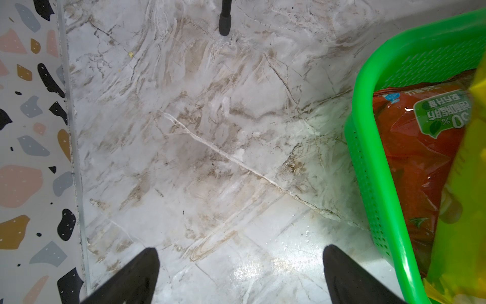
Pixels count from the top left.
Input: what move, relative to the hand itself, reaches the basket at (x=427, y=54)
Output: It needs 7.1 inches to the right, 3.8 inches up and 4.9 inches forward.
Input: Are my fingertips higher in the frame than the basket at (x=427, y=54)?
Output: No.
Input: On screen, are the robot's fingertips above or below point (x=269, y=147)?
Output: In the frame, the robot's fingertips are below point (x=269, y=147).
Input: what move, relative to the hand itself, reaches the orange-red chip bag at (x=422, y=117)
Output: It needs 7.3 inches to the right, 1.8 inches up and 4.3 inches forward.
